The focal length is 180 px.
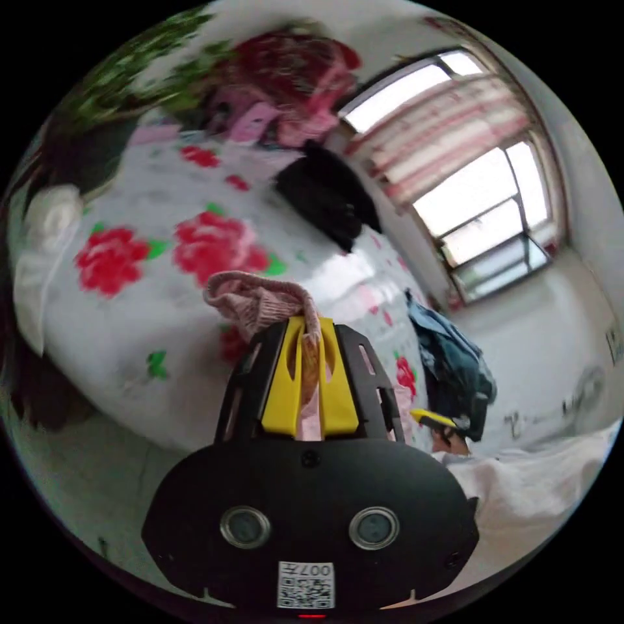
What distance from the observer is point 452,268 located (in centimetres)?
200.9

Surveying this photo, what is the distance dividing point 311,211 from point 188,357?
23.97 inches

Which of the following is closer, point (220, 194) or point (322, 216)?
point (220, 194)

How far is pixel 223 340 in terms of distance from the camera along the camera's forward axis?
0.27 metres

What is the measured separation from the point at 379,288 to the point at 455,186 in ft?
5.93

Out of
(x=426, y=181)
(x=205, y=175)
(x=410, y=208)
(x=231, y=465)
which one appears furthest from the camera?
(x=410, y=208)

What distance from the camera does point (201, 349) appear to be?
0.24 metres

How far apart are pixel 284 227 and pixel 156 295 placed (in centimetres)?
40.7

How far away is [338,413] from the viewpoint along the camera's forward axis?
0.07m

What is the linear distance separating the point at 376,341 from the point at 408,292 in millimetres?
816

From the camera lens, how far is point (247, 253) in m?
0.37

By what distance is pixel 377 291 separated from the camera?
838 mm

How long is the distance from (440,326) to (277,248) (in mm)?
1148

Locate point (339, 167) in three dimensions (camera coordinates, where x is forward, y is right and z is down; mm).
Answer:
(521, 91, -533)

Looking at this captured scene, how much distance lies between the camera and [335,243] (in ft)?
2.40

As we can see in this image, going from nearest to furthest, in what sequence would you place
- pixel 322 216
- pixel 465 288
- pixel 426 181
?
pixel 322 216 → pixel 426 181 → pixel 465 288

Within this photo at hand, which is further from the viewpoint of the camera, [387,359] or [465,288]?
[465,288]

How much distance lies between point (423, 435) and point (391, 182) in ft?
6.27

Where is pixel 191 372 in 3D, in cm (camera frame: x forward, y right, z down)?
(21.6, -17.2, 7.7)

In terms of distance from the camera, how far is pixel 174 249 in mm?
255

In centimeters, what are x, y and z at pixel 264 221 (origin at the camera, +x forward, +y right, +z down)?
(45.6, -13.8, -26.2)

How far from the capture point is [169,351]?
203 mm
